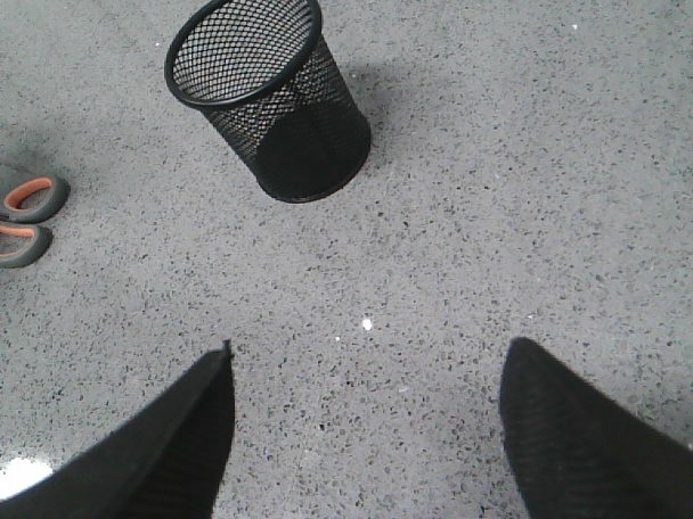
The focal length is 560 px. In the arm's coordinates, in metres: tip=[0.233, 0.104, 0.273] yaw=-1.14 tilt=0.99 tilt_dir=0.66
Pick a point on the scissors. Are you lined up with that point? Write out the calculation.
Scissors: at (16, 216)
Where the gripper would land, going straight down: (493, 496)
Gap right in the picture ~ -0.316 m
Gap up in the picture ~ 0.210 m
Picture right, in the arm's axes = (cos(yaw), sin(yaw)) = (cos(-1.14), sin(-1.14)) = (0.418, -0.909)
Picture up, in the arm's axes = (-sin(yaw), cos(yaw)) = (0.909, 0.418)
Move = gap right * picture right + gap up * picture up = -0.316 * (0.418, -0.909) + 0.210 * (0.909, 0.418) = (0.059, 0.375) m
New position = tip + move = (0.233, 0.104) + (0.059, 0.375) = (0.292, 0.479) m
Distance to move = sqrt(0.059**2 + 0.375**2) = 0.380 m
Lined up (within 0.02 m)? 0.380 >= 0.02, so no
